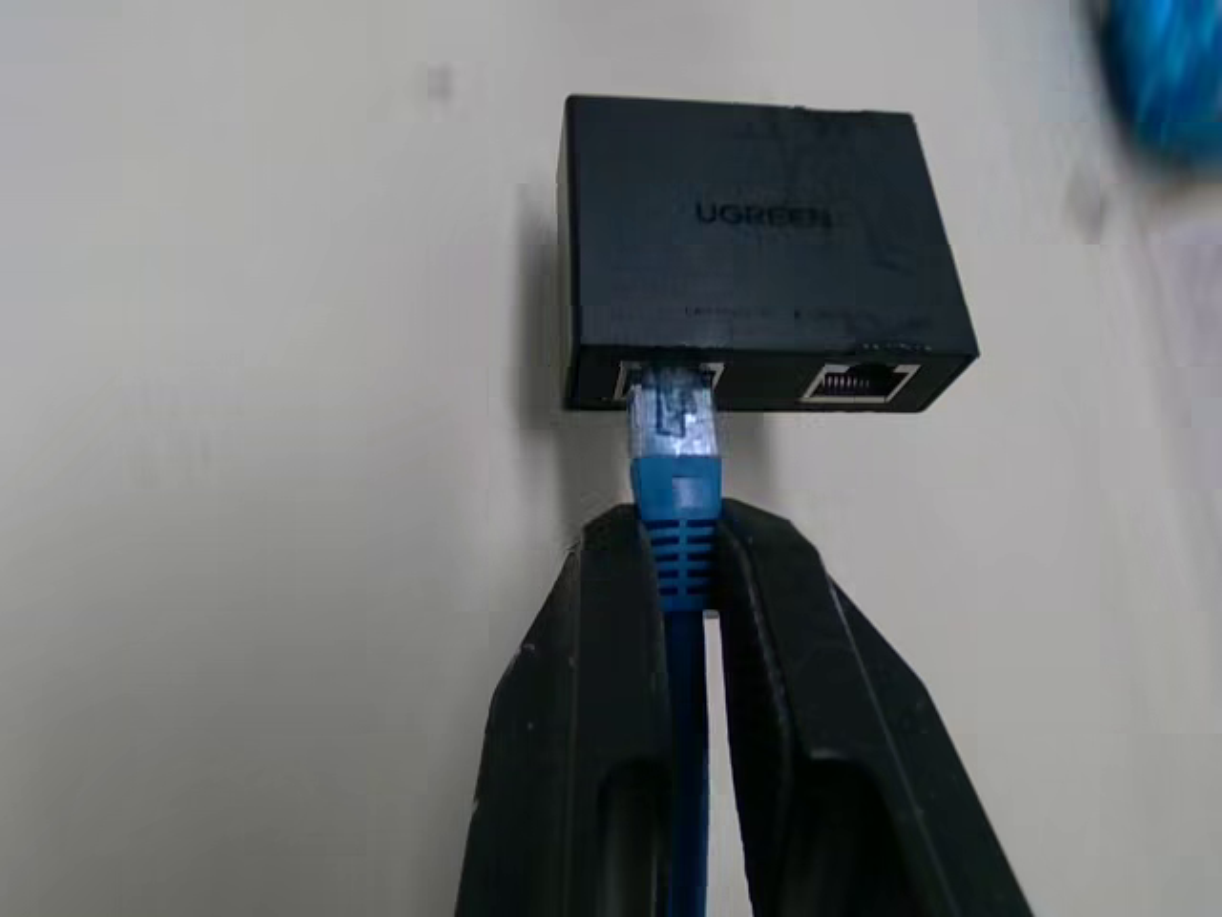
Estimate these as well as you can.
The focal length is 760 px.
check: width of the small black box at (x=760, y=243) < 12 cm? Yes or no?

yes

